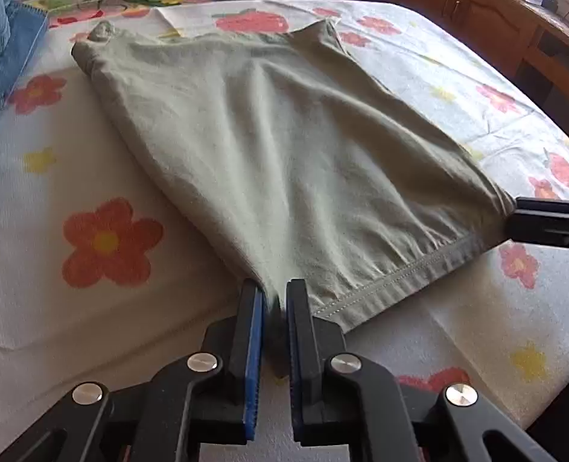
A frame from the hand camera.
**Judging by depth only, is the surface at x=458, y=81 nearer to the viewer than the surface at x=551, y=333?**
no

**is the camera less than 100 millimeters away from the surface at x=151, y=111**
no

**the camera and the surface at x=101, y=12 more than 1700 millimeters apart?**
no

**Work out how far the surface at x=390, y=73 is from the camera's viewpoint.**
The camera is 315 millimeters from the surface at x=390, y=73.

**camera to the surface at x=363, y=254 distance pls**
170 millimeters, roughly.

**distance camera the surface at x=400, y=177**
206 millimeters, roughly.

